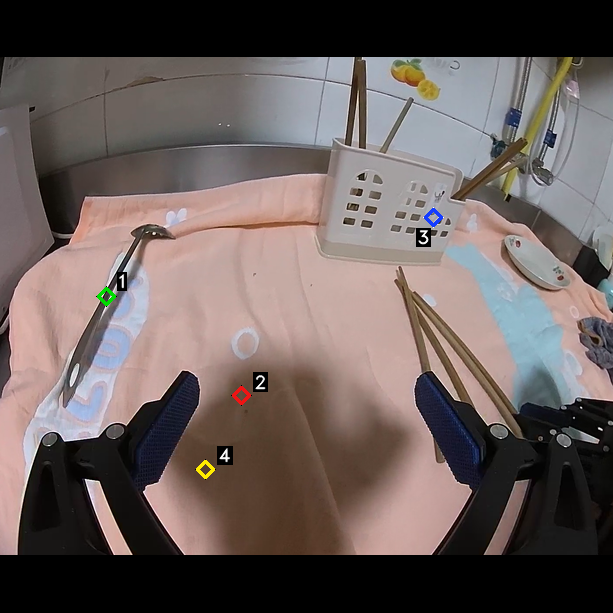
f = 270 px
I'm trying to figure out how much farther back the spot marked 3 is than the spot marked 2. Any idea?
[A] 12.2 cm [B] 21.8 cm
[A]

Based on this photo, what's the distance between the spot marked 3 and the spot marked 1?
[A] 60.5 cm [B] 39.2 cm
[B]

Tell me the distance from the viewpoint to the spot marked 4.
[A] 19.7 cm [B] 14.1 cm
[B]

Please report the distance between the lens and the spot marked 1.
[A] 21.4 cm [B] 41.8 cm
[A]

